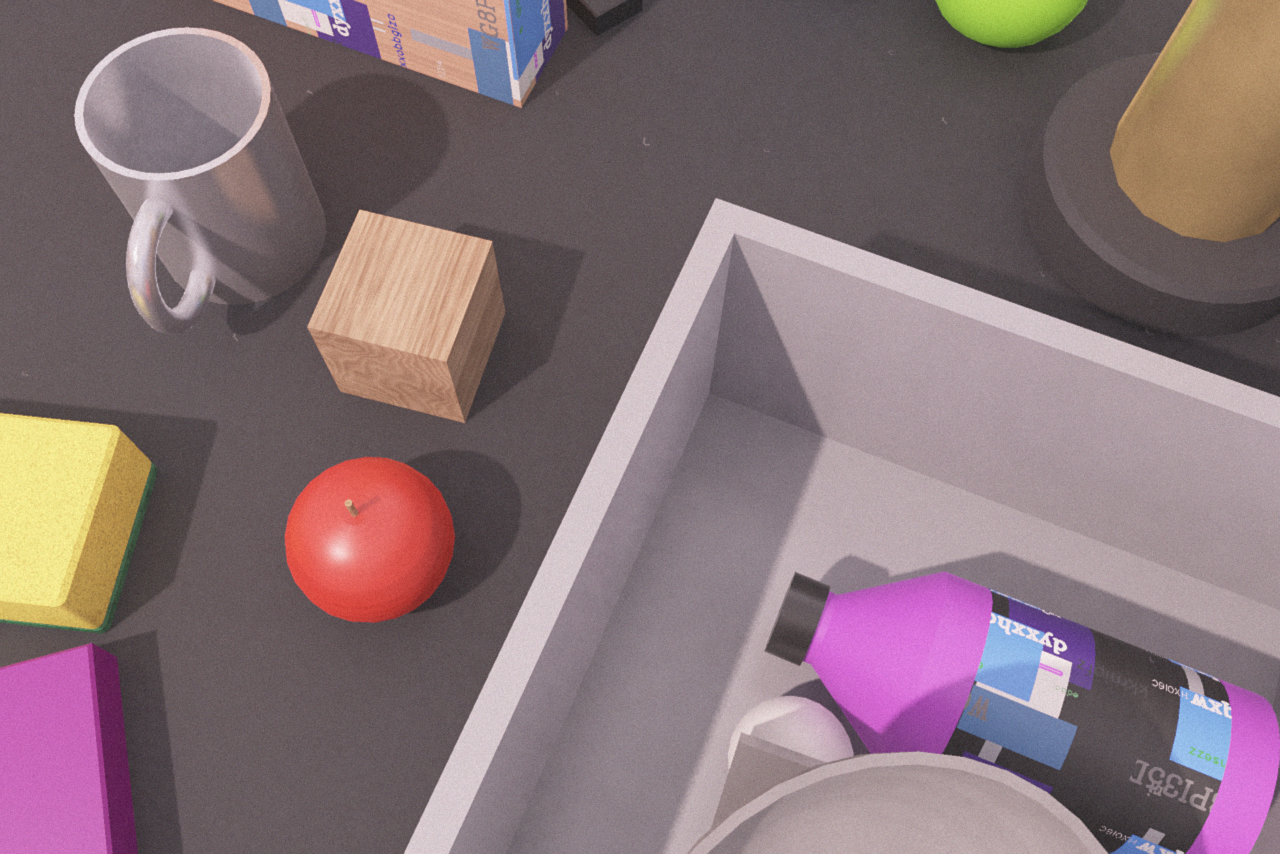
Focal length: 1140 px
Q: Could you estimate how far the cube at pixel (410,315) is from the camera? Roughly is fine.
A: 17 inches.
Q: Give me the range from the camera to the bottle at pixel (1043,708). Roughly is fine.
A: 14 inches.
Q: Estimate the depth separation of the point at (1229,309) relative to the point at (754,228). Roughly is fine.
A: 4 inches.
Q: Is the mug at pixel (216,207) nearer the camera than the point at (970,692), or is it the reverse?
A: The point at (970,692).
